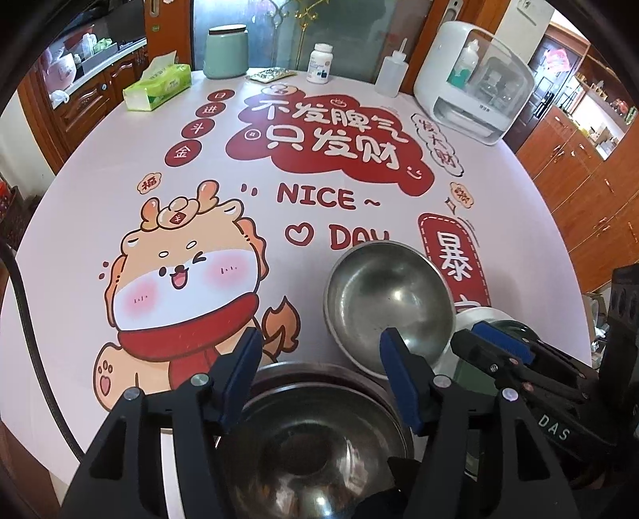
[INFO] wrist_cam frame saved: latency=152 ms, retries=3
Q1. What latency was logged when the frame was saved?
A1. 152 ms

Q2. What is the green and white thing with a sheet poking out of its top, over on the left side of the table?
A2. A pack of tissues

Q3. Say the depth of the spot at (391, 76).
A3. Depth: 42.9 cm.

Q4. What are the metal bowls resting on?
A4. The round table

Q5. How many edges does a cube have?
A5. 12

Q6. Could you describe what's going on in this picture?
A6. A robot's black gripper arms reach over a round table with a pale pink cover showing a cartoon animal in a red scarf and Chinese lettering. Metal bowls sit near the grippers, while a tissue pack, some bottles and a clear-fronted white case stand toward the far edge. Wooden cabinets are visible in the background.

